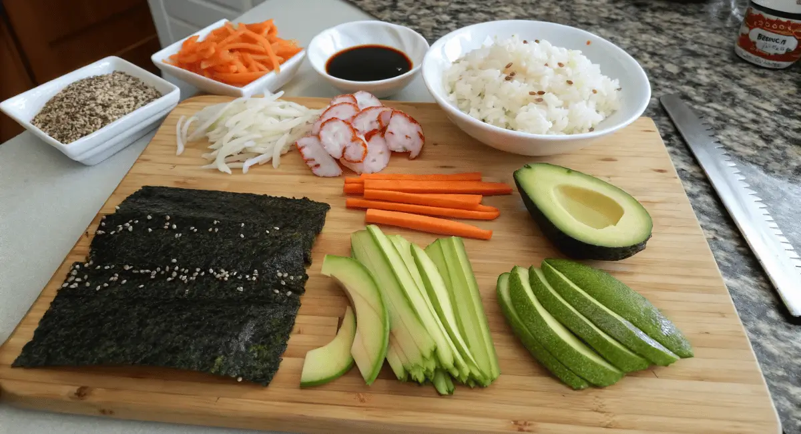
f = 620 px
1. Tell me how far it is between the large white bowl of rice located at x=534, y=85 and the sliced avocado located at x=616, y=302.
[a] 11.0 centimetres [b] 27.6 centimetres [c] 17.4 centimetres [d] 43.7 centimetres
c
2. Need the sliced avocado located at x=616, y=302's length.
[a] 3.9 centimetres [b] 10.1 centimetres [c] 6.3 centimetres
b
3. How long is the large white bowl of rice located at x=534, y=85, as best you can tell?
[a] 16.8 centimetres [b] 7.8 centimetres
a
4. Estimate how far from the lens the white square bowl of carrots located at x=232, y=59 is.
[a] 54.4 centimetres [b] 15.6 centimetres [c] 29.1 centimetres
a
5. Estimate the actual length of the white square bowl of carrots located at x=232, y=59.
[a] 13.6 centimetres [b] 33.2 centimetres [c] 21.2 centimetres [d] 51.9 centimetres
a
